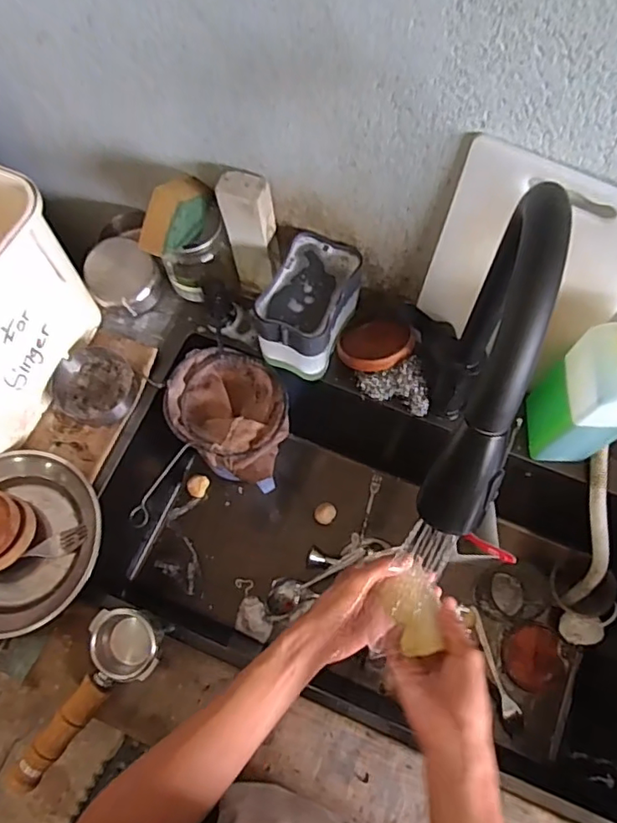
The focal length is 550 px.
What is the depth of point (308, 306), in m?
0.645
